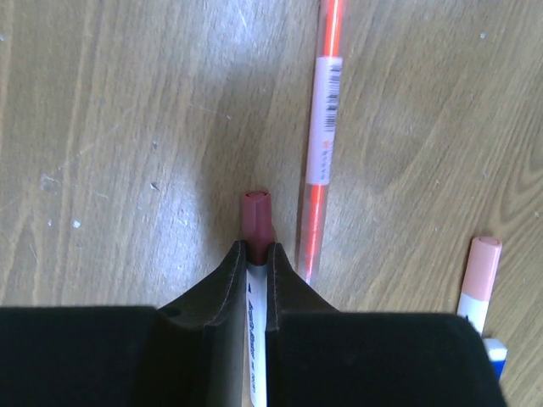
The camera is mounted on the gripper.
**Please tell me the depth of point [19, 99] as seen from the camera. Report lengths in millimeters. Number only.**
124

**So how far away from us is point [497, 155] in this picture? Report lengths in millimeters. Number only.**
148

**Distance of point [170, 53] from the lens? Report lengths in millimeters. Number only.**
124

